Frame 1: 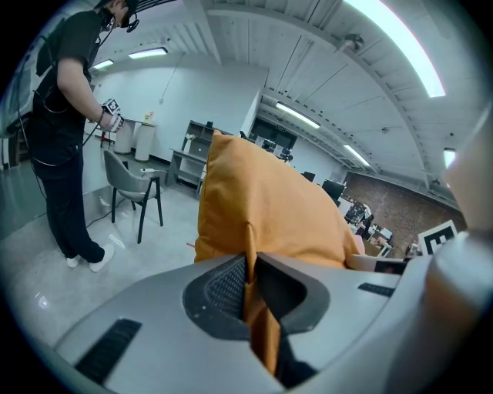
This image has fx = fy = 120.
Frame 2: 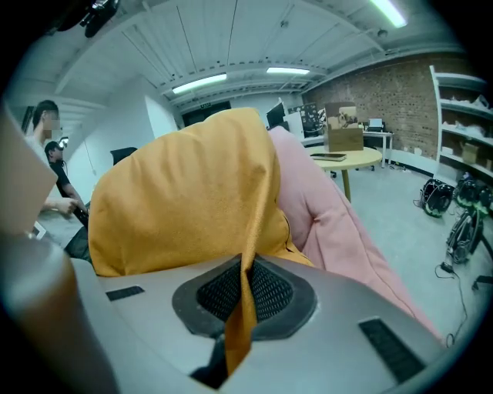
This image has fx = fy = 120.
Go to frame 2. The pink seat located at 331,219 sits 0.21 m from the camera.
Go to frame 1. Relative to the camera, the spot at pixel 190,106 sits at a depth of 1.77 m.
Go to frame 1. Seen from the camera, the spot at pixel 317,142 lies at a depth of 3.93 m.
